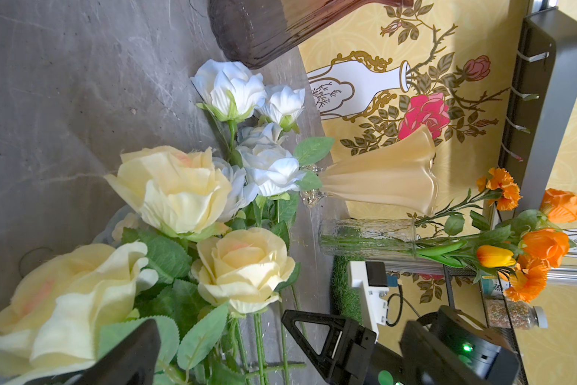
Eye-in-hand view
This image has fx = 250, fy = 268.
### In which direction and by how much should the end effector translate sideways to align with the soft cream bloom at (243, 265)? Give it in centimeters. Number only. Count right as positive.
-2.4

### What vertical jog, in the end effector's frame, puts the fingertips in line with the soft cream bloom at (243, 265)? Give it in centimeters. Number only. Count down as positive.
3.6

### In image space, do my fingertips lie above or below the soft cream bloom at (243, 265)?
below

